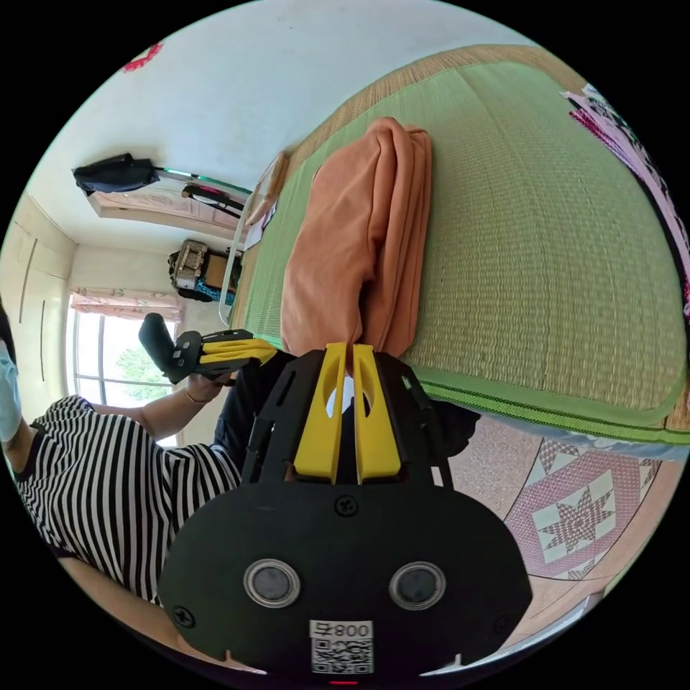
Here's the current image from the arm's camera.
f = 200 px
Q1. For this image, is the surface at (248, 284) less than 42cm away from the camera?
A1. nope

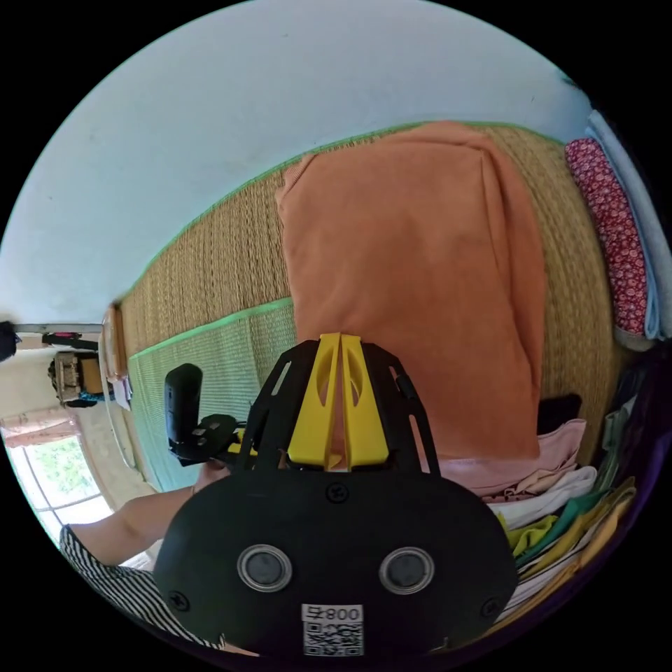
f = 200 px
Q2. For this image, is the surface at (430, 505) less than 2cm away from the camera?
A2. nope

